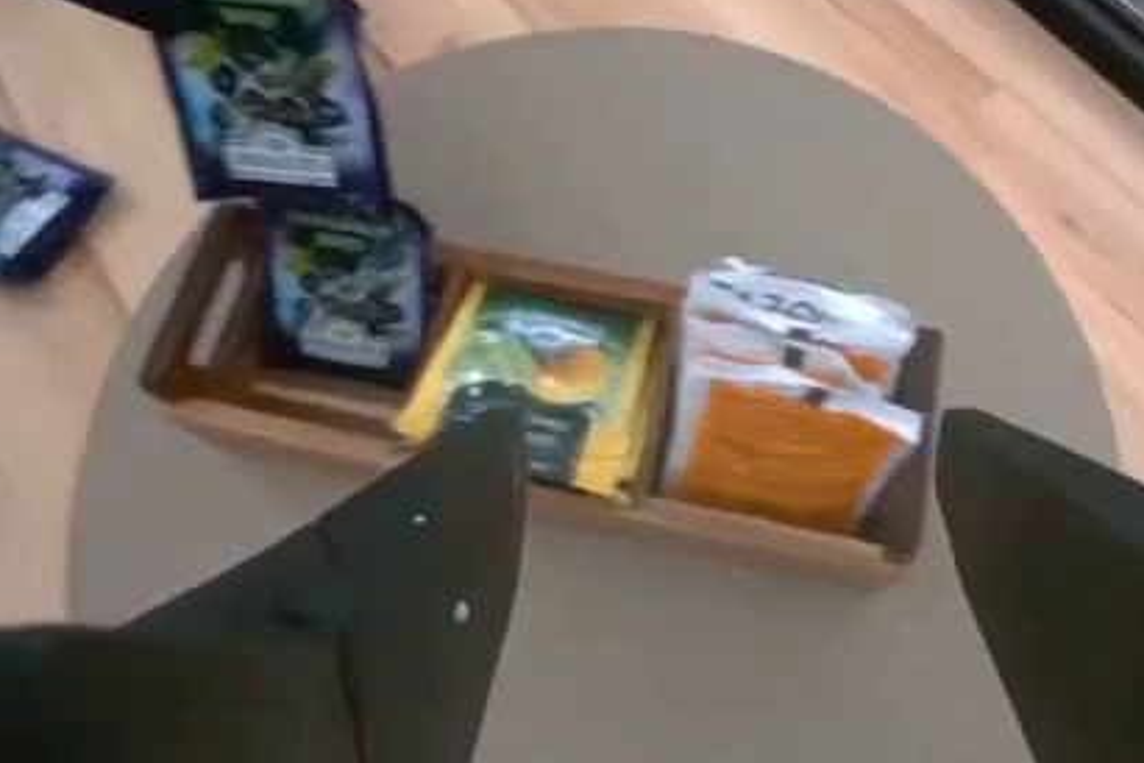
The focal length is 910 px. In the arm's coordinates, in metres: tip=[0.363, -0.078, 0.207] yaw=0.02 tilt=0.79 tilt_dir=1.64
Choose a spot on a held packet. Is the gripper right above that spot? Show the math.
Held packet: at (265, 79)
Going straight down, the gripper lands at: (723, 615)
Gap right in the image ≈ -0.121 m
Gap up in the image ≈ 0.124 m
Image right, in the arm's axes = (cos(yaw), sin(yaw)) = (cos(0.02), sin(0.02)) = (1.000, 0.020)
Image up, in the arm's axes = (-sin(yaw), cos(yaw)) = (-0.020, 1.000)
Move = gap right · image right + gap up · image up = -0.121 · (1.000, 0.020) + 0.124 · (-0.020, 1.000) = (-0.123, 0.122) m
New position = tip + move = (0.363, -0.078) + (-0.123, 0.122) = (0.240, 0.044) m
Length of the move = √((-0.123)² + 0.122²) = 0.173 m
Lined up (within 0.02 m)? 0.173 ≥ 0.02, so no
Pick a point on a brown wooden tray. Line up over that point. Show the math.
Brown wooden tray: at (218, 388)
Going straight down, the gripper lands at: (723, 615)
Gap right in the image ≈ -0.169 m
Gap up in the image ≈ 0.069 m
Image right, in the arm's axes = (cos(yaw), sin(yaw)) = (cos(0.02), sin(0.02)) = (1.000, 0.020)
Image up, in the arm's axes = (-sin(yaw), cos(yaw)) = (-0.020, 1.000)
Move = gap right · image right + gap up · image up = -0.169 · (1.000, 0.020) + 0.069 · (-0.020, 1.000) = (-0.170, 0.066) m
New position = tip + move = (0.363, -0.078) + (-0.170, 0.066) = (0.193, -0.012) m
Length of the move = √((-0.170)² + 0.066²) = 0.182 m
Lined up before the move (within 0.02 m)? 0.182 ≥ 0.02, so no
